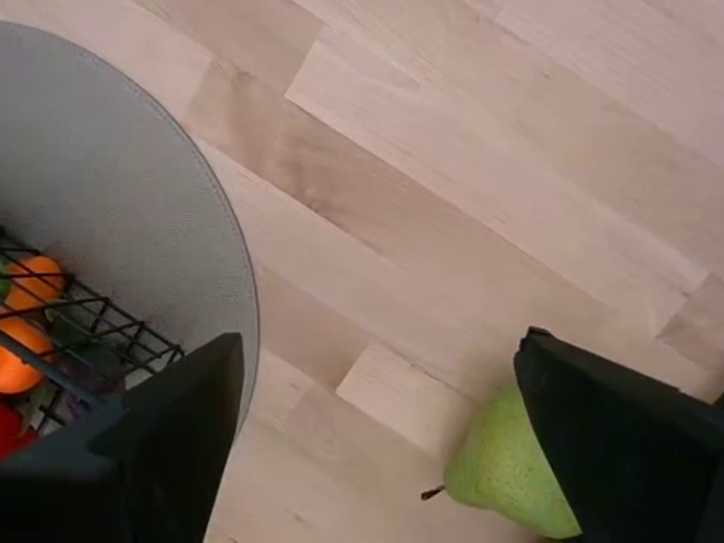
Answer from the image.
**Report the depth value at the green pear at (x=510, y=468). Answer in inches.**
roughly 9.8 in

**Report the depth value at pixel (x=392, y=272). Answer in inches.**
roughly 12.1 in

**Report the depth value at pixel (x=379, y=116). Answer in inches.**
roughly 11.4 in

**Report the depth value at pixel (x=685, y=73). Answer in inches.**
roughly 10.8 in

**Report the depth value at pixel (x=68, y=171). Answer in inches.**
roughly 12.2 in

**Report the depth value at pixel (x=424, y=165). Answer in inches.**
roughly 11.5 in

